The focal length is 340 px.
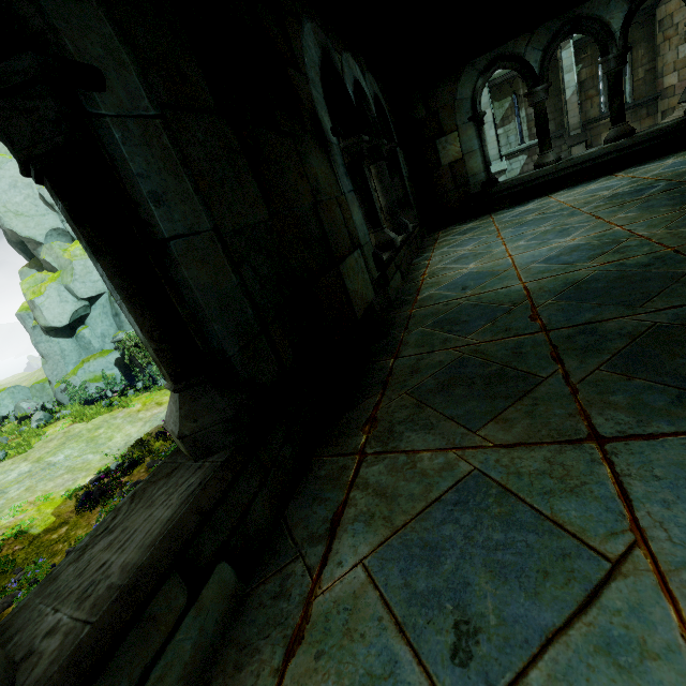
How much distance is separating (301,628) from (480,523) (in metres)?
0.59

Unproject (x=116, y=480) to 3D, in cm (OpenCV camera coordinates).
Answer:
(-866, 526, 1311)

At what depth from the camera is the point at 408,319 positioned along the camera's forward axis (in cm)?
278

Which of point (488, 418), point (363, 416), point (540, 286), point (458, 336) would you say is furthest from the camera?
point (540, 286)

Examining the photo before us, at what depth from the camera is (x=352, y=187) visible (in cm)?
292

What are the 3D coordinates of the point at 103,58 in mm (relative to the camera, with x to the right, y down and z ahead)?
(-707, -840, 1013)

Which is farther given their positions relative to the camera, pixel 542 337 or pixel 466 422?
pixel 542 337

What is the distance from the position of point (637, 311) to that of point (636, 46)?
22.2m

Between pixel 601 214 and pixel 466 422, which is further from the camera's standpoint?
pixel 601 214

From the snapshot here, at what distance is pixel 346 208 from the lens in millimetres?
2705

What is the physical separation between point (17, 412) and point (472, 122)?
31299mm

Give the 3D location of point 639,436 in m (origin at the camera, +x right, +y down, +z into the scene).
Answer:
(0.95, 0.30, 1.10)

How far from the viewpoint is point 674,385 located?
124 cm

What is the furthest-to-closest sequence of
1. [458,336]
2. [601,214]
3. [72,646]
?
[601,214] > [458,336] > [72,646]

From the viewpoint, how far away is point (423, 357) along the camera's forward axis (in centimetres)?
211

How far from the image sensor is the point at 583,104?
16703 millimetres

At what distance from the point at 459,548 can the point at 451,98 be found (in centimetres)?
661

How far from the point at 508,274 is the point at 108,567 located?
10.0 ft

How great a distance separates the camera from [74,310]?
24.1 metres

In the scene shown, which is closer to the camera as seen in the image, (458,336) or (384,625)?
(384,625)

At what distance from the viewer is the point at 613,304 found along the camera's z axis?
73.6 inches

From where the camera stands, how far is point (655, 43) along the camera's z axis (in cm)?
1512

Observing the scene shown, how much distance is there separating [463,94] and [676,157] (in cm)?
310
